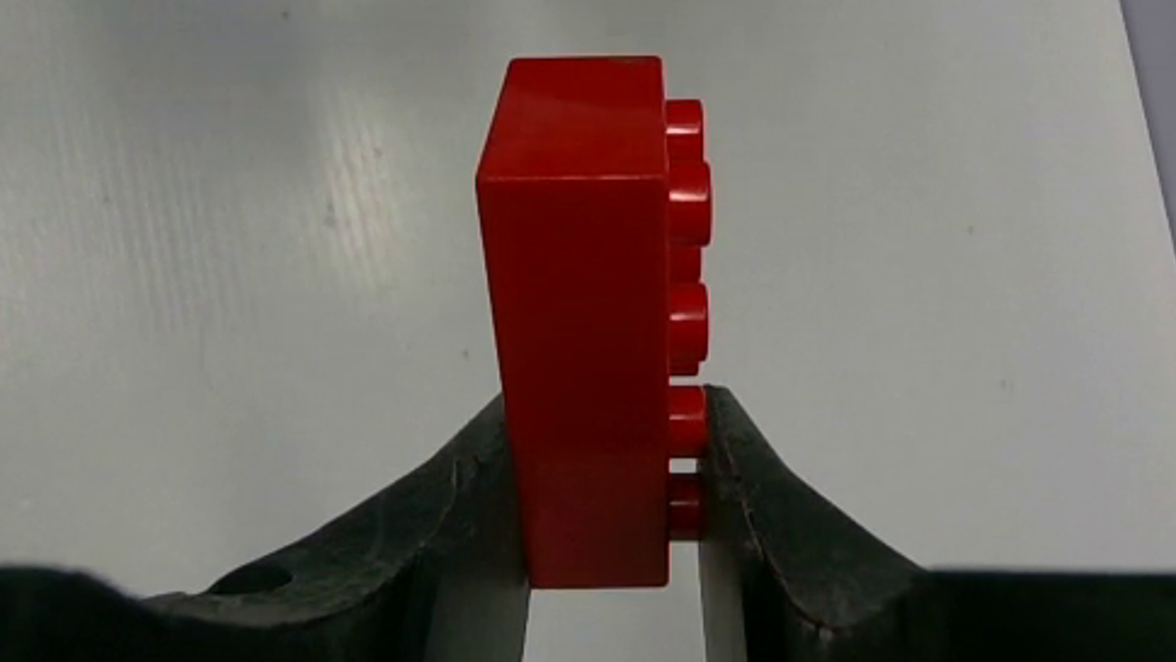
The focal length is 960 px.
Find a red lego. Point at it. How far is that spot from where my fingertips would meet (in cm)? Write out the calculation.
Where the fingertips would meet: pixel (617, 406), depth ≈ 14.9 cm
Red lego: pixel (592, 178), depth ≈ 9.4 cm
Ahead = object depth − fingertip depth = 9.4 − 14.9 = -5.5 cm
Right of the fingertips ≈ 0.0 cm
Down from the fingertips ≈ -2.9 cm
Total distance = √(ahead² + right² + down²) = √((-5.5)² + 0.0² + (-2.9)²) = 6.2 cm
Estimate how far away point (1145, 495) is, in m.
0.523
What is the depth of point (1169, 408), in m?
0.535
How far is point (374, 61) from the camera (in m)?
0.383
